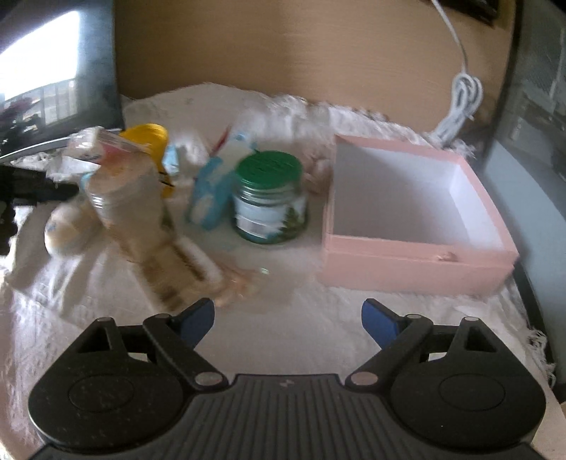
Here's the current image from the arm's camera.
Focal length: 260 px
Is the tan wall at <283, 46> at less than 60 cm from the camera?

yes

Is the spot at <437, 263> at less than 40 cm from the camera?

yes

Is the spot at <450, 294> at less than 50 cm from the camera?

yes

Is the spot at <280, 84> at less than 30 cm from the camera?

no

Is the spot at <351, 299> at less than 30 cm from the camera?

yes

